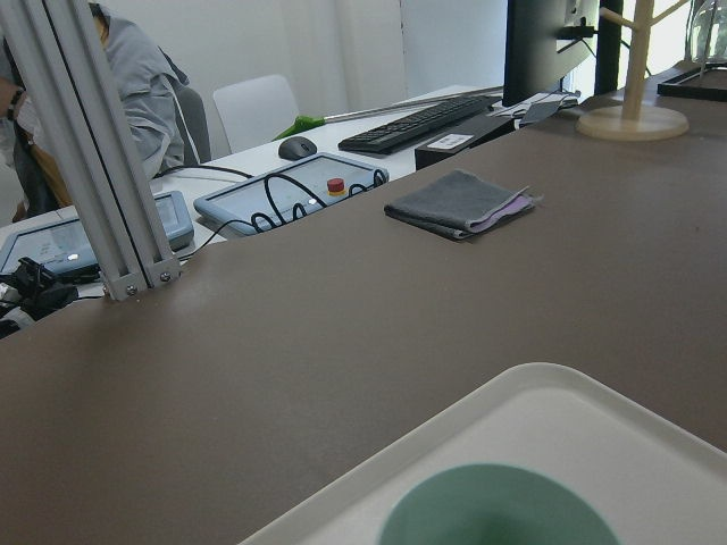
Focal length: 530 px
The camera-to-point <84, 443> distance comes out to 34.4 centimeters.
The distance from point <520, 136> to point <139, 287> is 57.6 centimeters.
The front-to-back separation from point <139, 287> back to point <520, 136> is 28.8 centimeters.
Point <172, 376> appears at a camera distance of 39.3 centimeters.
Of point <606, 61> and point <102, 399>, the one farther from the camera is point <606, 61>.
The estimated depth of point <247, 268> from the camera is 52.8 centimeters.
